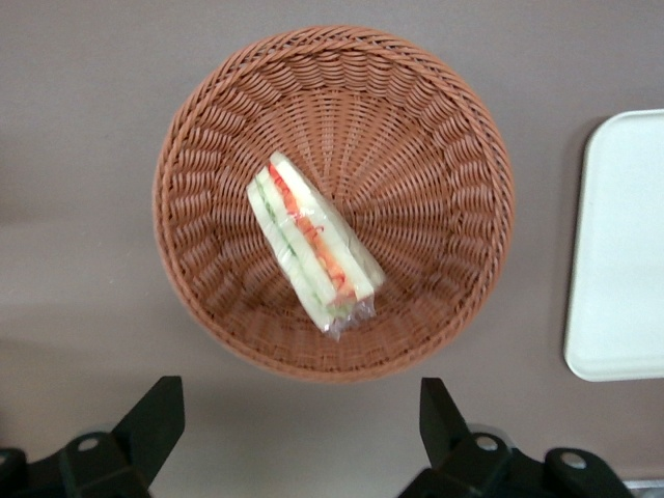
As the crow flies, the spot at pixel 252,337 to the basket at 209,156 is 0.17 m.
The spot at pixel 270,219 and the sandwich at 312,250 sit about 0.05 m from each other.
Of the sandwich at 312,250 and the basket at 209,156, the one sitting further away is the basket.
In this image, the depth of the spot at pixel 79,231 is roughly 0.38 m.
